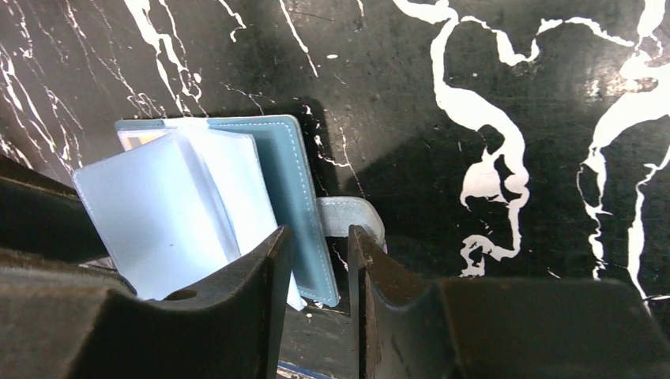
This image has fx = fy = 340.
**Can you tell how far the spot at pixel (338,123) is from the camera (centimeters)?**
14.1cm

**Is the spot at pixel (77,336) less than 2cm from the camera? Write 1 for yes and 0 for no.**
0

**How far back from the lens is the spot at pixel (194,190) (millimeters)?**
178mm

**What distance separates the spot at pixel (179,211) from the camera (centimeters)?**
17.1cm

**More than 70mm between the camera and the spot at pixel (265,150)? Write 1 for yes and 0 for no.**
1

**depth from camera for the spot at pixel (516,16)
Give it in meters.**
0.096m

